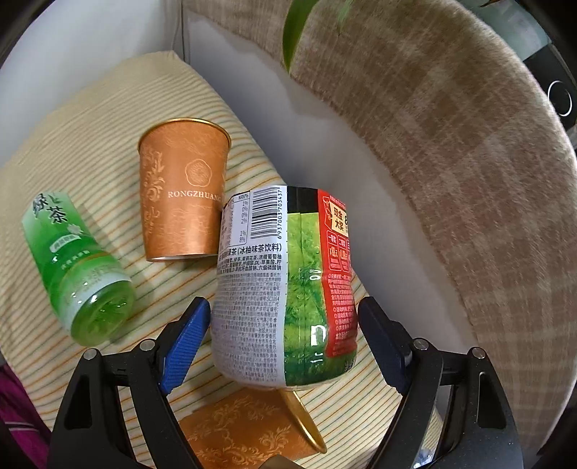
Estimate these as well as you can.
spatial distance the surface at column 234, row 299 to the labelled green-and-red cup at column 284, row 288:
2.3 cm
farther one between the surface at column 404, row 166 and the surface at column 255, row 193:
The surface at column 404, row 166
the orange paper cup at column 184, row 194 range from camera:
10.9 cm
